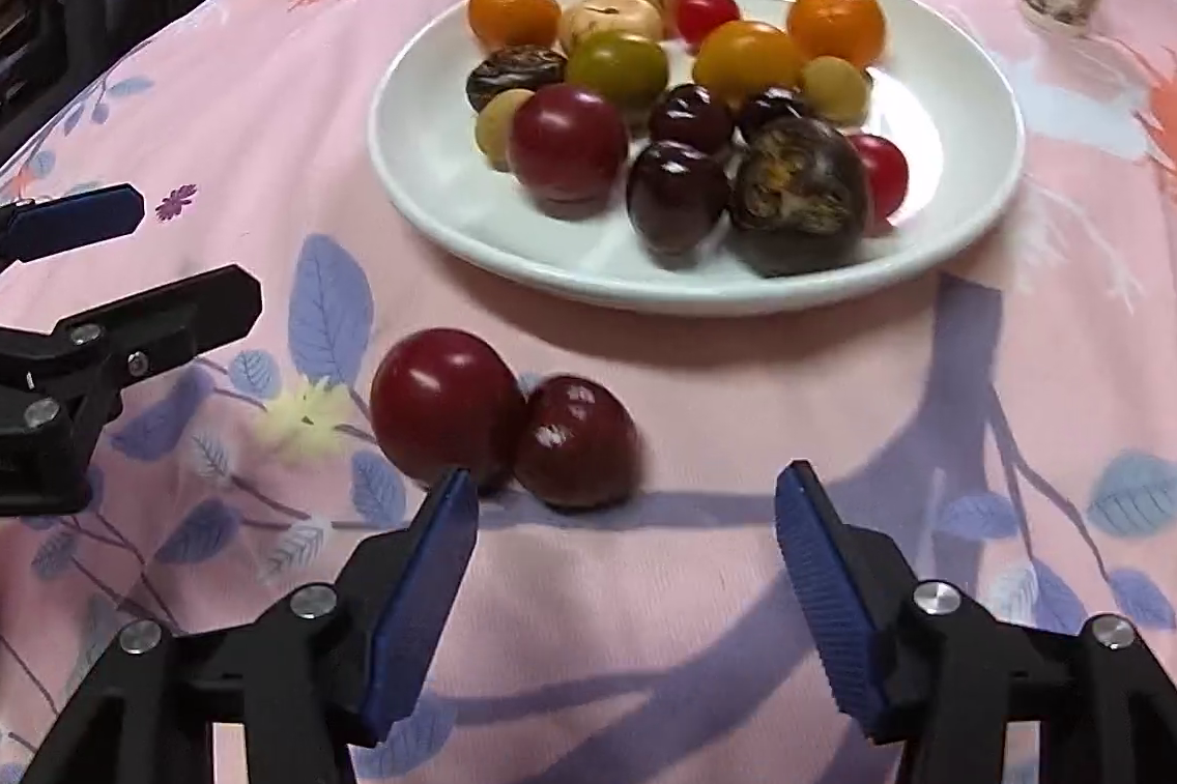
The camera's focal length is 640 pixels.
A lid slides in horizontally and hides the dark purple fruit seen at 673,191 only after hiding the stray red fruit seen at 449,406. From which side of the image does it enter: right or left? left
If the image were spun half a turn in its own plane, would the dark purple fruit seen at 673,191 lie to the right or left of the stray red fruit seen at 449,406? left
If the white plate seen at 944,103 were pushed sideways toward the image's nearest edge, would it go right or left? right
